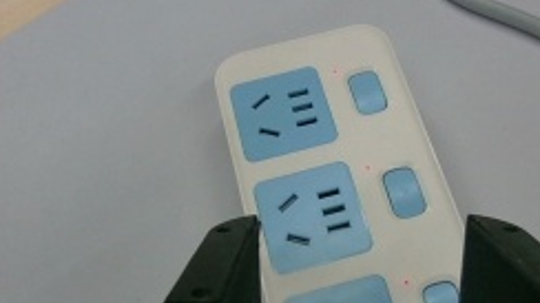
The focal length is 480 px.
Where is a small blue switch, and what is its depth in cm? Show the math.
Position in the image: (403, 191)
Opposite edges: (396, 168), (412, 216)
Size in the image = √((412 - 396)² + (216 - 168)²) = 51 px
True size ≈ 1.8 cm
Depth = focal length × true size / size in the image = 480 × 1.8 / 51 = 16.9 cm
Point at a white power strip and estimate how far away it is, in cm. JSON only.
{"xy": [357, 228], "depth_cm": 16.3}
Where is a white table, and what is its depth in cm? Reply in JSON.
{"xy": [21, 228], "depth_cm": 19.9}
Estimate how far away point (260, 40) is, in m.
0.23
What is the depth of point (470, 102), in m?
0.21
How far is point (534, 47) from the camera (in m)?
0.22
